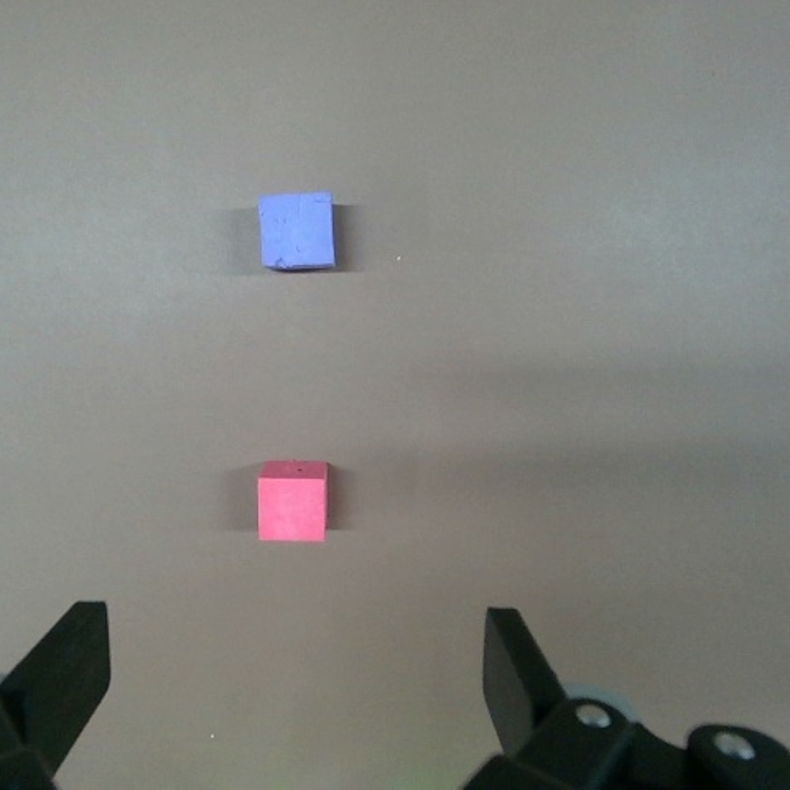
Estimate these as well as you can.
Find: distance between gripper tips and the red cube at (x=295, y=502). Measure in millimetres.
The gap from the gripper tips to the red cube at (x=295, y=502) is around 411 mm.
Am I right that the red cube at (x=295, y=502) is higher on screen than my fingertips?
Yes.
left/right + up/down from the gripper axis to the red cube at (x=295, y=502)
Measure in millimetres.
The sideways and vertical offset from the gripper's axis to the red cube at (x=295, y=502) is 28 mm to the left and 64 mm down.
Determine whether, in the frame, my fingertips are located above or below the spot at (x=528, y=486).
The fingertips appear below the spot at (x=528, y=486) in the frame.
